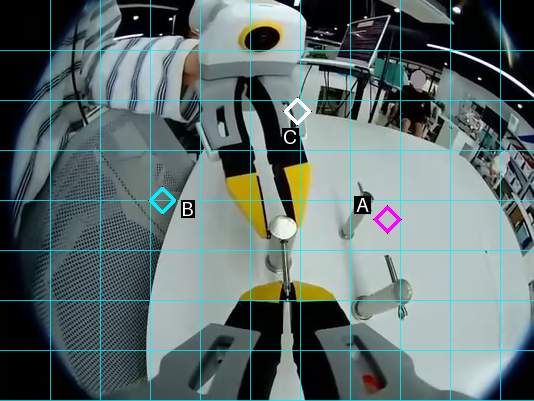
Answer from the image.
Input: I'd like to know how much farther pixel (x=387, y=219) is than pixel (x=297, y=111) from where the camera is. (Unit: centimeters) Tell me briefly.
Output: From the camera, pixel (x=387, y=219) is more distant than pixel (x=297, y=111) by 8.6 centimetres.
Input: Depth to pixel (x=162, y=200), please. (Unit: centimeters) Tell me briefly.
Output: Measured from the camera, pixel (x=162, y=200) is 21.5 centimetres away.
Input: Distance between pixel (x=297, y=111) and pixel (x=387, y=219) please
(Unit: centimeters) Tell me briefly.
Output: From pixel (x=297, y=111) to pixel (x=387, y=219) it is 18.8 centimetres.
